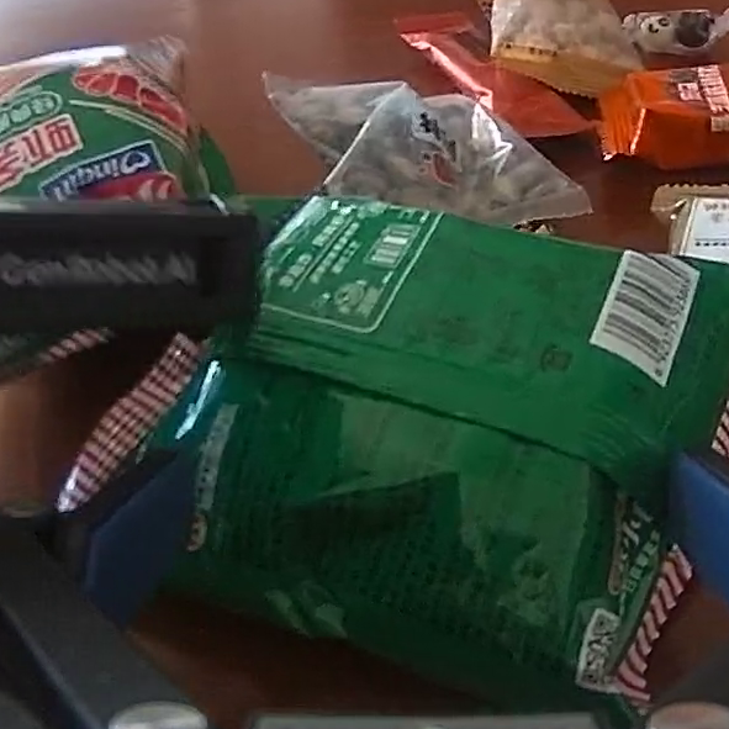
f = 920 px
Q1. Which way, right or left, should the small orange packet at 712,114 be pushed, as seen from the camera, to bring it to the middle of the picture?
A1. left

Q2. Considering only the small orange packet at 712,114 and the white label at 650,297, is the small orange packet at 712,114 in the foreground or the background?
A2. the background

